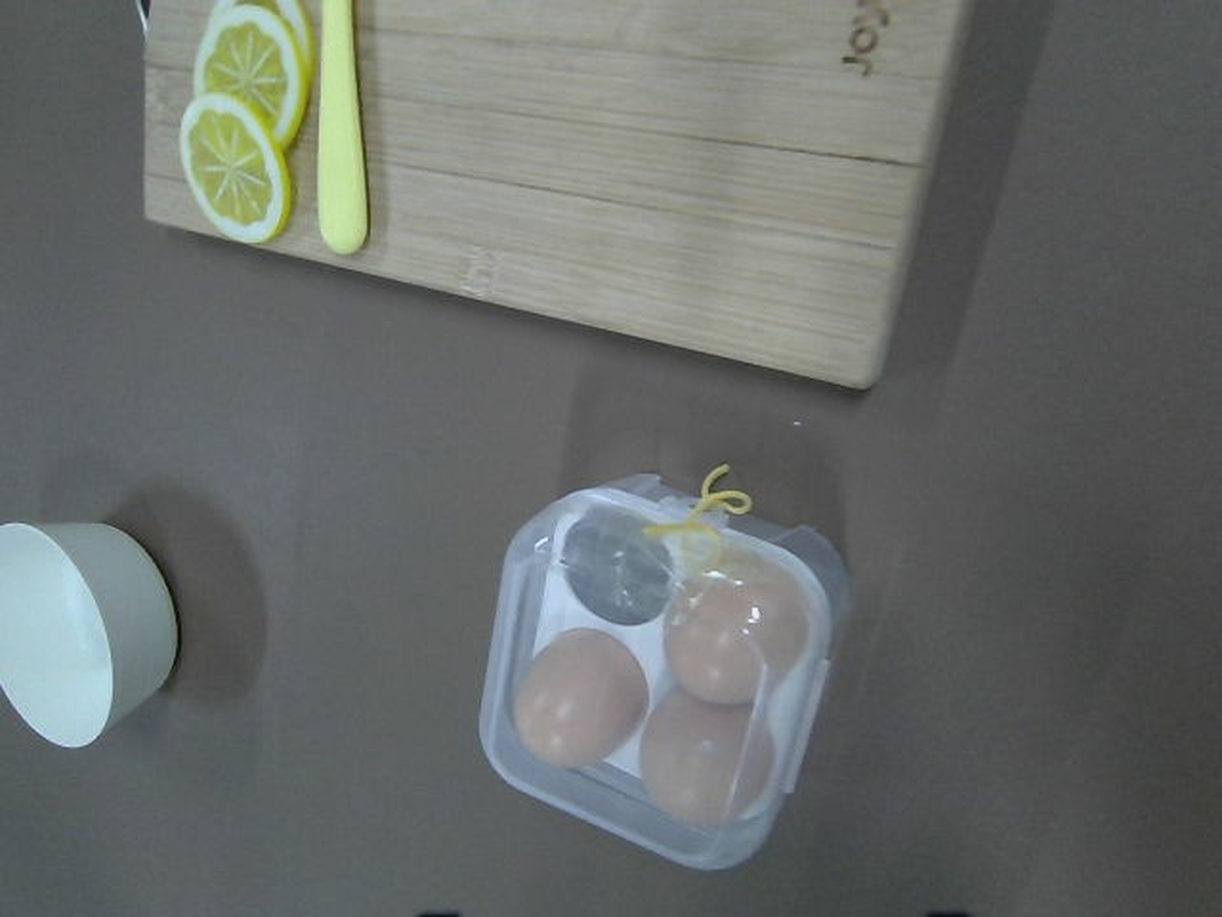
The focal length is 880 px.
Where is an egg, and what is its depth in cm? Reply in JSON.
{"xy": [583, 696], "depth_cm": 29.1}
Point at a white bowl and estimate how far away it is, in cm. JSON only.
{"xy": [58, 606], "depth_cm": 49.3}
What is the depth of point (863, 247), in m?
0.25
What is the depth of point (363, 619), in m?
0.40
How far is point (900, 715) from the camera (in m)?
0.29
